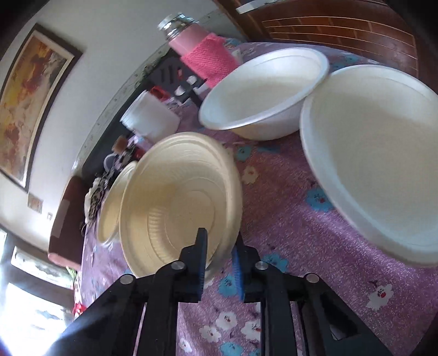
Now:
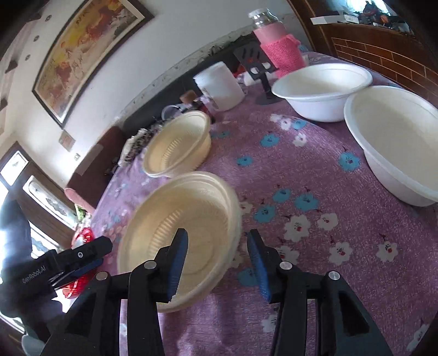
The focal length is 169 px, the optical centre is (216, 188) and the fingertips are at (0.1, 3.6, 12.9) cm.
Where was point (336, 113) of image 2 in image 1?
[289, 126]
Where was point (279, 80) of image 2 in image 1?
[208, 96]
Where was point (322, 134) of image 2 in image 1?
[277, 164]
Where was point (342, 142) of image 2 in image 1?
[305, 171]
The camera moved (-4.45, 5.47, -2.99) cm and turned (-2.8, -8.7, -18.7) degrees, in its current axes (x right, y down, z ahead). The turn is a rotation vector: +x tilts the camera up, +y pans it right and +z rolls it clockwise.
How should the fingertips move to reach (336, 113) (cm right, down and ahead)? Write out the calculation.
In image 1: (289, 126)
Lens distortion: too large to triangulate
Estimated depth ≈ 14.6 cm
Right of the camera ≈ 14.2 cm
Down from the camera ≈ -8.9 cm
Offset = (right, down, depth) - fingertips = (14.2, -8.9, 14.6) - (0.1, 3.6, 12.9) = (14.1, -12.5, 1.7) cm
Between the fingers? no
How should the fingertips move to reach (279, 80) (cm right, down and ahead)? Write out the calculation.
In image 1: (208, 96)
Lens distortion: too large to triangulate
Estimated depth ≈ 21.5 cm
Right of the camera ≈ 10.1 cm
Down from the camera ≈ -17.3 cm
Offset = (right, down, depth) - fingertips = (10.1, -17.3, 21.5) - (0.1, 3.6, 12.9) = (10.0, -20.9, 8.6) cm
Between the fingers? no
